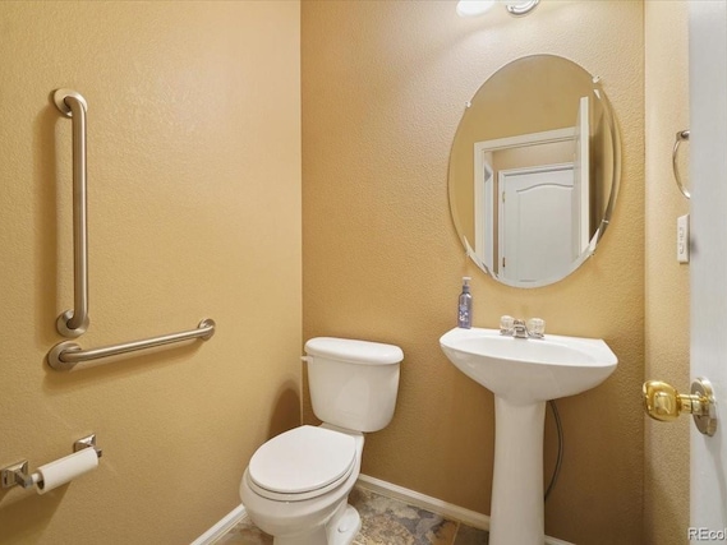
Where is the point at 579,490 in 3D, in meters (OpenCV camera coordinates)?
(0.82, 0.83, 1.30)

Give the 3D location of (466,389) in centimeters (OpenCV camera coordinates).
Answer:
(45, 51, 148)

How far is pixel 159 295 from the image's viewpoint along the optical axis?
119cm

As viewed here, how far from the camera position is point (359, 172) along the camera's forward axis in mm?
1695

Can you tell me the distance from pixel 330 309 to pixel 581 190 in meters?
1.22

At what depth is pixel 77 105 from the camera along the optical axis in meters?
0.92

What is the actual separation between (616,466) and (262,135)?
6.45ft

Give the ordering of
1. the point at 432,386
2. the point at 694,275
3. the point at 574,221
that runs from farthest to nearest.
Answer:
the point at 432,386
the point at 574,221
the point at 694,275

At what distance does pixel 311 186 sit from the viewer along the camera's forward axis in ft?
6.00

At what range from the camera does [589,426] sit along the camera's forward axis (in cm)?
128

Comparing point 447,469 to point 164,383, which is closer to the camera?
point 164,383

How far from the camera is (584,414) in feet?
4.23

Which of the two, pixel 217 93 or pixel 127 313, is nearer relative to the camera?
pixel 127 313

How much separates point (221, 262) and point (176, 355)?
0.39m

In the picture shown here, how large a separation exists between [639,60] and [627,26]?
0.13 metres

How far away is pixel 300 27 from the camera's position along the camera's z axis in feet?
6.01

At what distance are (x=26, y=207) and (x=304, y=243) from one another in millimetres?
1116

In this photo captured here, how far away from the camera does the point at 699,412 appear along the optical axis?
0.46 metres

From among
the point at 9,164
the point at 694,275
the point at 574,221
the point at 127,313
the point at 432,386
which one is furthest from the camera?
the point at 432,386

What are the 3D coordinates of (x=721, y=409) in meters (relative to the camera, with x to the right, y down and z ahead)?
(0.45, 0.17, 0.43)

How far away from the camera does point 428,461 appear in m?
1.57

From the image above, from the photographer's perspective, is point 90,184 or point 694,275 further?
point 90,184

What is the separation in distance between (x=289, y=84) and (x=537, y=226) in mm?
1384
